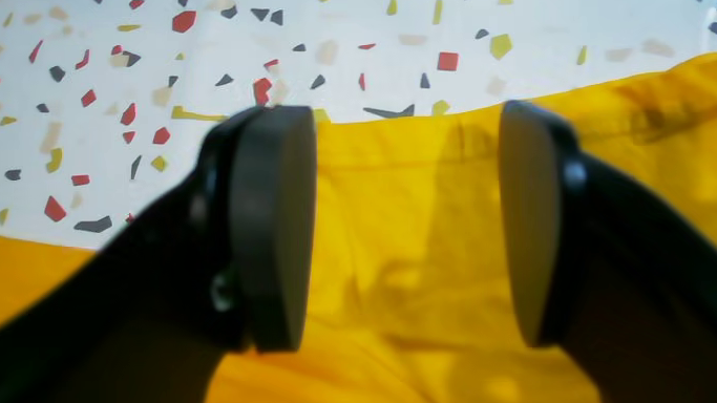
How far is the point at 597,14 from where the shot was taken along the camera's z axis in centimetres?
25.0

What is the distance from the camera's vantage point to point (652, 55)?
24.0cm

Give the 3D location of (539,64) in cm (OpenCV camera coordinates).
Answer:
(8.2, -6.2, 25.1)

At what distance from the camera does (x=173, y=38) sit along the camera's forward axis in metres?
0.294

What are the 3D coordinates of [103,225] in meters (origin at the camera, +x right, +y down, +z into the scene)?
(-0.117, 0.010, 0.277)

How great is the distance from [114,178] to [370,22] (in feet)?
0.467

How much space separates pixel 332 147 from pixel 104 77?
12.9cm

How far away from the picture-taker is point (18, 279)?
0.907ft

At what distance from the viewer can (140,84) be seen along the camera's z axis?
292 millimetres

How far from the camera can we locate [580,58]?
0.811 feet

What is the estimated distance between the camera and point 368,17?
274 millimetres

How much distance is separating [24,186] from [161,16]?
0.349 feet

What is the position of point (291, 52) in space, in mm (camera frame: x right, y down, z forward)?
(-32, -73, 279)

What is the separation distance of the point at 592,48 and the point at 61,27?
0.890 ft

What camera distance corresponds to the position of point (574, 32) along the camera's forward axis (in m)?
0.250

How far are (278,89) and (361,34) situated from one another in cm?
4.8

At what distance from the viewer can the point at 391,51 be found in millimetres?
268
